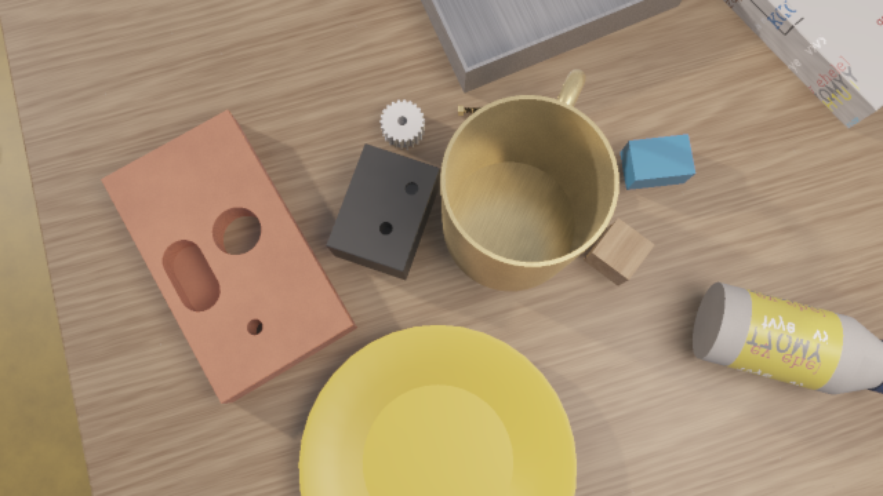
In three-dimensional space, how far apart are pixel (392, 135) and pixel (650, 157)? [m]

0.158

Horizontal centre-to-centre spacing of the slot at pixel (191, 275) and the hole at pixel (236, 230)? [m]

0.037

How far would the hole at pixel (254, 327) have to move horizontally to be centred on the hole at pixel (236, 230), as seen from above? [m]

0.059

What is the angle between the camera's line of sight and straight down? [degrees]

11

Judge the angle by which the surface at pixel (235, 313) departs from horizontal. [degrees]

0

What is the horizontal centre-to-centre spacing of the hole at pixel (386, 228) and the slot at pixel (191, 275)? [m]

0.118

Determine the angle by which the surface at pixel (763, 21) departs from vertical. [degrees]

0

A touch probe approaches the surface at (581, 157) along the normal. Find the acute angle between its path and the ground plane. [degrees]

1

